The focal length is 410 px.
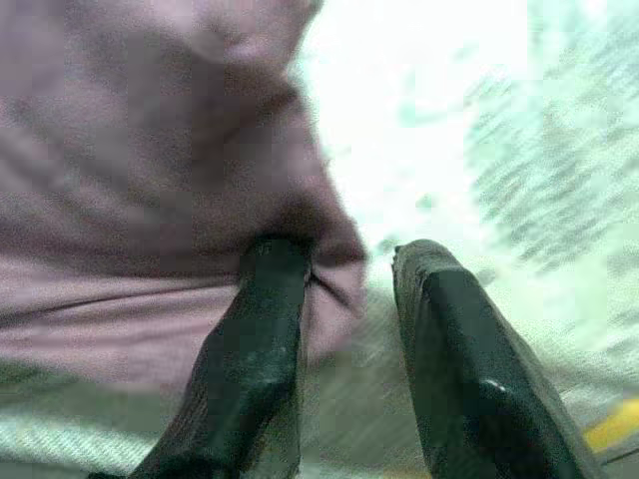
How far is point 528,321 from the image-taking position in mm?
111

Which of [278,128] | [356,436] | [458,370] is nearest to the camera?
[458,370]

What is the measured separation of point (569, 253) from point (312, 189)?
8.5 cm

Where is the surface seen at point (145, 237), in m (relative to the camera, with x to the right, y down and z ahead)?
(-0.040, 0.000, 0.094)

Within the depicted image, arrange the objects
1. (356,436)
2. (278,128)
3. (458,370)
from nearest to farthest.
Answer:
(458,370)
(278,128)
(356,436)

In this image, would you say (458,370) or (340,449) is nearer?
(458,370)

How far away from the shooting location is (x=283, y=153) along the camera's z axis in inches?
3.40

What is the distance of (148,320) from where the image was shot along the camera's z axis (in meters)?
0.099

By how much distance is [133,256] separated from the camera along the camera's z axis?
3.85 inches

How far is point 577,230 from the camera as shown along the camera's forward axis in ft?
0.410

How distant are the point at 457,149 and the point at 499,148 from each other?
1.4cm

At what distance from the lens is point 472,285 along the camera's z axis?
72 mm

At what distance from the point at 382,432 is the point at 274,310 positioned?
0.062m

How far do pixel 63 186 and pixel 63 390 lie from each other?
5.3 centimetres

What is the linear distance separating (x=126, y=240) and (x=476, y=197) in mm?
96

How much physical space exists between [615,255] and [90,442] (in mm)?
163

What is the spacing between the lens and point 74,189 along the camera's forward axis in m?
0.089

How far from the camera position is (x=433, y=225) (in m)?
0.113

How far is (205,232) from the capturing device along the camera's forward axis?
0.092m

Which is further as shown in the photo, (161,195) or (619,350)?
(619,350)

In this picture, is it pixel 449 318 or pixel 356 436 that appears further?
pixel 356 436

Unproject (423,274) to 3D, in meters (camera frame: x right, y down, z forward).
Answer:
(0.019, 0.007, 0.077)

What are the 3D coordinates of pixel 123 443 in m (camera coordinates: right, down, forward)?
(-0.053, 0.056, 0.111)
